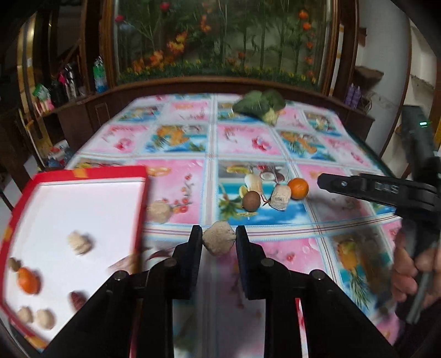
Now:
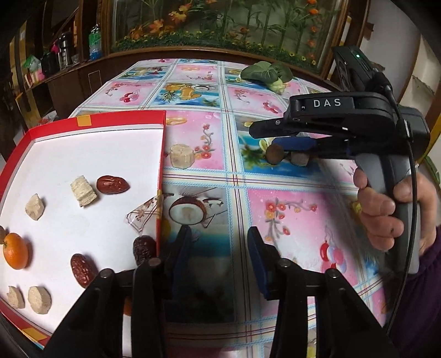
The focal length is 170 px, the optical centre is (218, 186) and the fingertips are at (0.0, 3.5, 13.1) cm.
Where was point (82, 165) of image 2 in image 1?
[78, 215]
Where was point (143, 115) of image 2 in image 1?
[128, 170]
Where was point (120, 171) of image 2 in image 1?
[108, 225]
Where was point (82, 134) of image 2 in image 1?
[79, 184]
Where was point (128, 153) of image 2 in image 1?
[115, 208]
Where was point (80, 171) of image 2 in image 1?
[75, 223]
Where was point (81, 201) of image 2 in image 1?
[76, 251]
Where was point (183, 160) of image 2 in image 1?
[159, 217]
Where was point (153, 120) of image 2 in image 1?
[137, 175]
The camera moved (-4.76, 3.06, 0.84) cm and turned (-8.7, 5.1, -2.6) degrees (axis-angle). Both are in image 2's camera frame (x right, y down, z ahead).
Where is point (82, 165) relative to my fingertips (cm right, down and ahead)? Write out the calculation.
Match in image 1: (78, 215)
Lens distortion: too large to triangulate
Depth ≈ 14.7 cm
Right of the camera ≈ -15.6 cm
Down from the camera ≈ -2.4 cm
Offset = (right, down, depth) - fingertips = (-15.6, -2.4, 14.7) - (0.0, 3.5, 13.1) = (-15.6, -5.9, 1.6) cm
If I closed now, would that point be between the fingertips? no
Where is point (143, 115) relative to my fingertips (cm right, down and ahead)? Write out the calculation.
Match in image 1: (128, 170)
Lens distortion: significant, but it mostly cancels in the depth
With the camera's turn undone = (128, 170) rotated by (8.7, -5.1, 2.6) degrees = (106, 137)
Disparity in x = 106 - 143 = -37 px
Pixels from centre = 106 - 218 = -112 px
Depth = (focal length × move right - pixels from centre × move ahead) / disparity = (170 × (-4.76) - (-112) × 0.84) / (-37) = (-809.2 - (-94.08)) / (-37) = -715.12 / (-37) = 19.3 cm
Right of the camera ≈ -9.9 cm
Down from the camera ≈ -9.3 cm
Offset = (right, down, depth) - fingertips = (-9.9, -9.3, 19.3) - (0.0, 3.5, 13.1) = (-9.9, -12.8, 6.2) cm
If I closed now, would that point be between the fingertips? no
